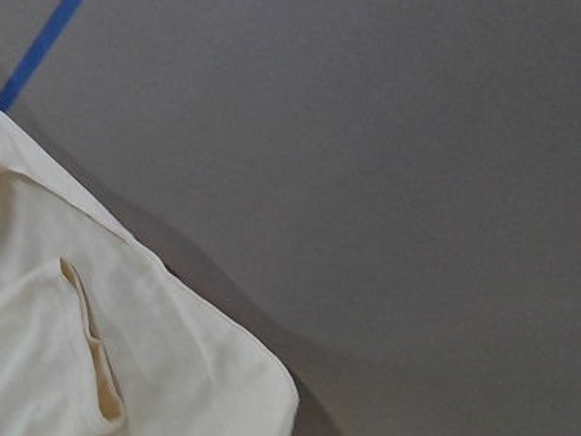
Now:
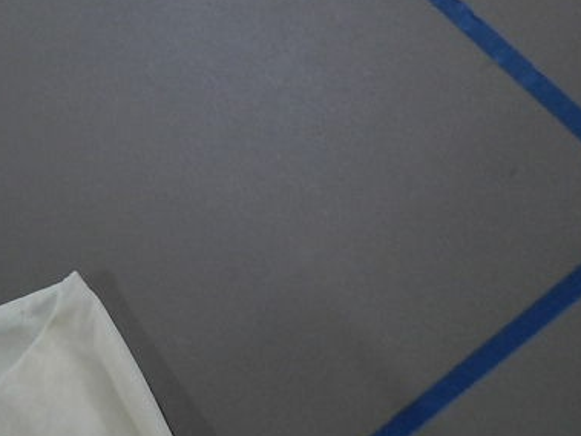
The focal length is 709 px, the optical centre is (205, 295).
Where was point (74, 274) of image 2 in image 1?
out of view
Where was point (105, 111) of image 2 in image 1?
out of view
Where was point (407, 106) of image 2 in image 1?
out of view
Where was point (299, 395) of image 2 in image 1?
out of view
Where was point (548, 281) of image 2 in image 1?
out of view
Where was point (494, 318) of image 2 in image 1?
out of view
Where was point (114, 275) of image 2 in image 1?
out of view
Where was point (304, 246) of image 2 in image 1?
out of view
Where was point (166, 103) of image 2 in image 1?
out of view
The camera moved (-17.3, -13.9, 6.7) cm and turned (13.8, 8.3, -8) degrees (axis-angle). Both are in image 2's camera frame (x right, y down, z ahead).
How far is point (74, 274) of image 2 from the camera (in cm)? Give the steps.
Match in image 1: out of view, so can't triangulate
Depth by eye ≈ 34.4 cm
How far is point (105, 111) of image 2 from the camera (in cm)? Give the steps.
Match in image 1: out of view, so can't triangulate
Depth by eye ≈ 36.3 cm
